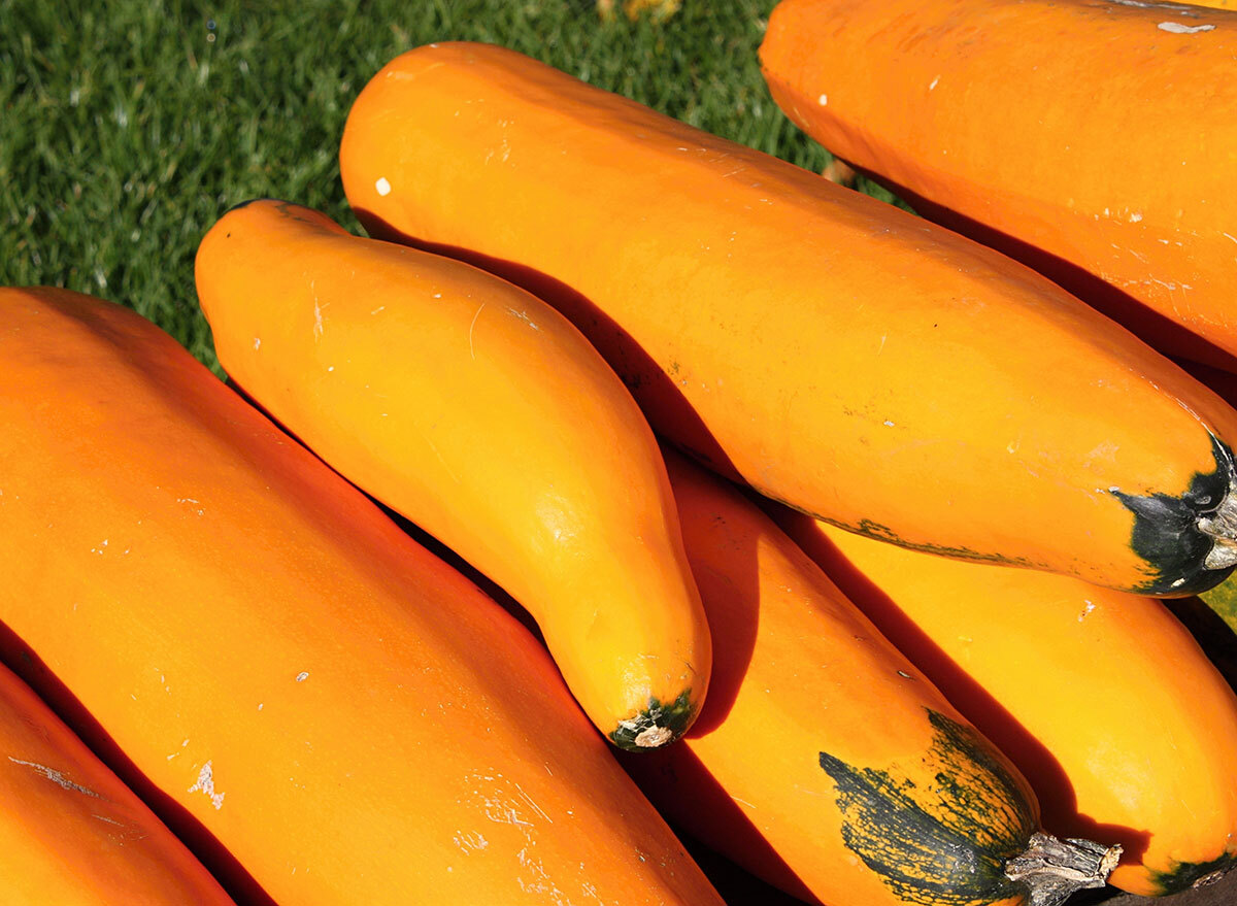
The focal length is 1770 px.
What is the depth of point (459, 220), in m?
0.770
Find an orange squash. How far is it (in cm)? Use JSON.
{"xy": [474, 441], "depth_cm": 62.8}
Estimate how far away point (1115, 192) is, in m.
0.692
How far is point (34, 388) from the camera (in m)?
0.682
